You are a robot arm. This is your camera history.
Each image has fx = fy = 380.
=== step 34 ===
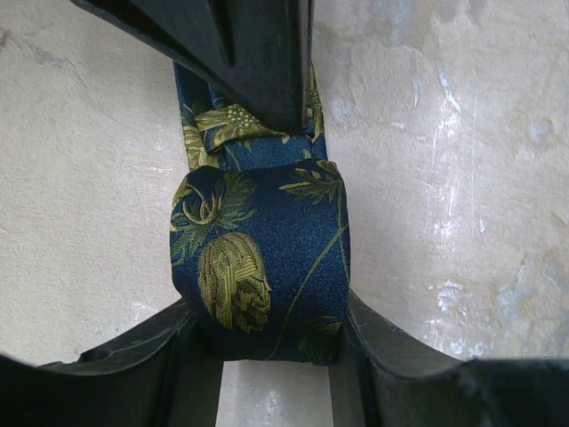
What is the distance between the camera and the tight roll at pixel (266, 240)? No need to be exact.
About 9 cm.
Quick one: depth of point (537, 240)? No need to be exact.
About 15 cm.
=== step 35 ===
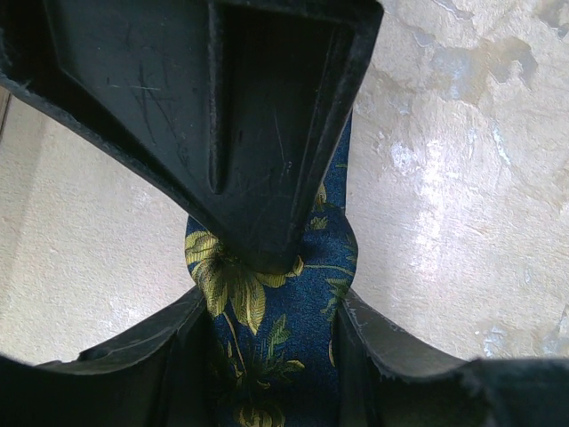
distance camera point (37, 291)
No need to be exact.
About 16 cm.
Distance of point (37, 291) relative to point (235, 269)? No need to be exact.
About 10 cm.
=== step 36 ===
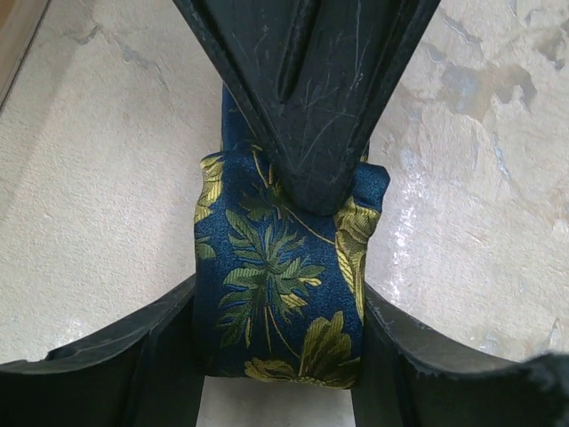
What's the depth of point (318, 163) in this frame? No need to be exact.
About 10 cm.
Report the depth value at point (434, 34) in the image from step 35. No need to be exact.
About 17 cm.
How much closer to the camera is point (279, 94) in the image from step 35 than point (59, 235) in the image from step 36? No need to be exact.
8 cm.
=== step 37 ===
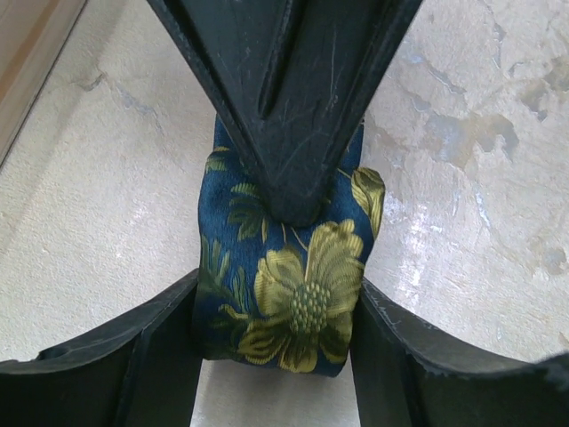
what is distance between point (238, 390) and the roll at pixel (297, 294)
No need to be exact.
About 7 cm.
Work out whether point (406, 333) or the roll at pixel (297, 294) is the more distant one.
The roll at pixel (297, 294).
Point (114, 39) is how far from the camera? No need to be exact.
About 19 cm.
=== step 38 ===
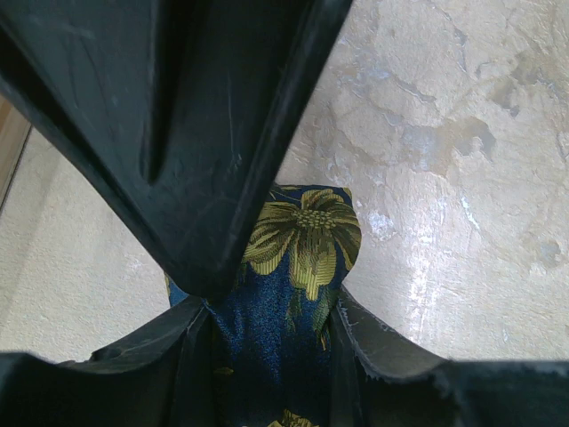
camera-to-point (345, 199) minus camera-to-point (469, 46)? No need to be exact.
About -7 cm.
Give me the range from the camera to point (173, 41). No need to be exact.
About 6 cm.
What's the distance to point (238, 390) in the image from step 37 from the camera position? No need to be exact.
About 16 cm.
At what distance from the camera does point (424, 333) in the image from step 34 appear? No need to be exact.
About 15 cm.
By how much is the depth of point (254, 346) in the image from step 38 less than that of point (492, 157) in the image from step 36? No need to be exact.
7 cm.
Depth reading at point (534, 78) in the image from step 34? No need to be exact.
About 15 cm.
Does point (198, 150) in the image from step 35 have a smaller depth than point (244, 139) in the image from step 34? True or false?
True.
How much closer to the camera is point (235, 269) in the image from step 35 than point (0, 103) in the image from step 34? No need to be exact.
6 cm.
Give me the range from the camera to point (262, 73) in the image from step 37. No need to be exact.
About 8 cm.
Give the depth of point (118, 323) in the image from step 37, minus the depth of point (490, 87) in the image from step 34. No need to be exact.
-6 cm.
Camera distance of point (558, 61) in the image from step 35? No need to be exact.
About 17 cm.
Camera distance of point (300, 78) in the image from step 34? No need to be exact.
About 9 cm.
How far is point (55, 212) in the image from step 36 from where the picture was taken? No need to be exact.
About 16 cm.
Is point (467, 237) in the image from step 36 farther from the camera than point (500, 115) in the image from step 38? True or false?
False.
